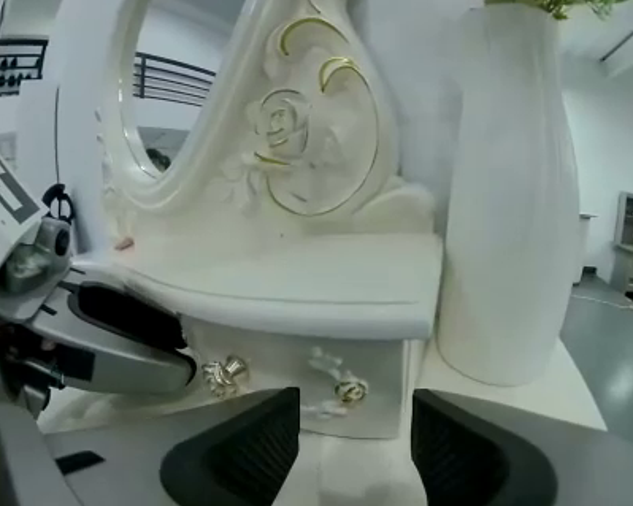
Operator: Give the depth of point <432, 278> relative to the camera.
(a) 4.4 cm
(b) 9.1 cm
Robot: (b)
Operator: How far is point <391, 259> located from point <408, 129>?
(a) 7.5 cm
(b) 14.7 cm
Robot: (b)
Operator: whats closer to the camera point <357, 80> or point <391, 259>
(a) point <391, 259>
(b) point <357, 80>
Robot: (a)
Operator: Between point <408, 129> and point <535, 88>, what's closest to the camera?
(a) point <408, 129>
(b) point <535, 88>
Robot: (b)
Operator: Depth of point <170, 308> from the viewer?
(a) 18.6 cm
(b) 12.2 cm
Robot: (b)
